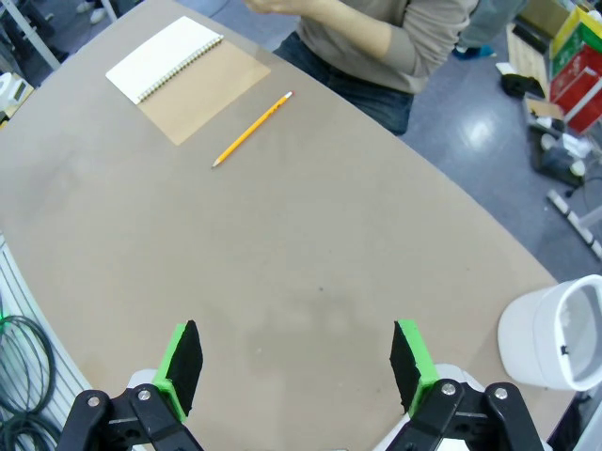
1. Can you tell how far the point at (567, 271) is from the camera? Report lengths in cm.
Approximately 131.8 centimetres.
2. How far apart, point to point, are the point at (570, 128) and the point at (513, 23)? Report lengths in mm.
Approximately 899 millimetres.
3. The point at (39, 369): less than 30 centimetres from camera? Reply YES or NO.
NO.
